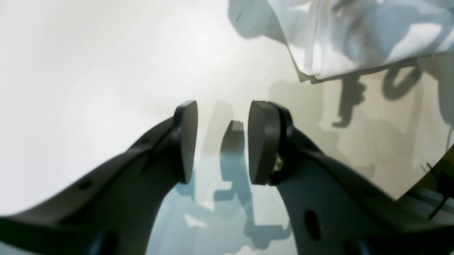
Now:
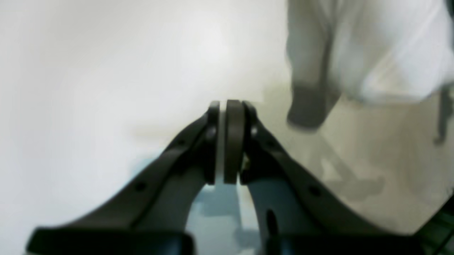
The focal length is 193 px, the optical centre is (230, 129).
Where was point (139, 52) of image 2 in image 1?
[113, 60]
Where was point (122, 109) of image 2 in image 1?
[101, 111]
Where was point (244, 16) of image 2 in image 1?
[206, 20]
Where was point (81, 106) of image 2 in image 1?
[64, 111]
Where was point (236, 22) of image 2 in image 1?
[199, 26]
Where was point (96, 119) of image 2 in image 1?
[78, 122]
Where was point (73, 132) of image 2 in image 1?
[58, 135]
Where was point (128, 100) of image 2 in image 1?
[106, 103]
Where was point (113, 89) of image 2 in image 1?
[91, 94]
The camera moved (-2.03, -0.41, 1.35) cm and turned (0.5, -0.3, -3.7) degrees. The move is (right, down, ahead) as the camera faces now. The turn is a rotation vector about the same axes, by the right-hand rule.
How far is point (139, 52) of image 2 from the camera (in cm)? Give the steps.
In image 1: (113, 60)
Lens distortion: small
With the camera's turn undone = (113, 60) rotated by (-0.5, 0.3, 3.7) degrees = (119, 55)
Parallax in x = 119 − 139 = -20 px
Pixels from centre = 119 − 230 = -111 px
Depth = (focal length × move right − pixels from centre × move ahead) ÷ parallax = (193 × (-2.03) − (-111) × 1.35) ÷ (-20) = (-391.79 − (-149.85)) ÷ (-20) = -241.94 ÷ (-20) = 12.1 cm
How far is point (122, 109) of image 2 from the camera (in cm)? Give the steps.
In image 1: (101, 111)
Lens distortion: small
With the camera's turn undone = (101, 111) rotated by (-0.5, 0.3, 3.7) degrees = (104, 105)
Parallax in x = 104 − 122 = -18 px
Pixels from centre = 104 − 230 = -126 px
Depth = (focal length × move right − pixels from centre × move ahead) ÷ parallax = (193 × (-2.03) − (-126) × 1.35) ÷ (-18) = (-391.79 − (-170.1)) ÷ (-18) = -221.69 ÷ (-18) = 12.3 cm
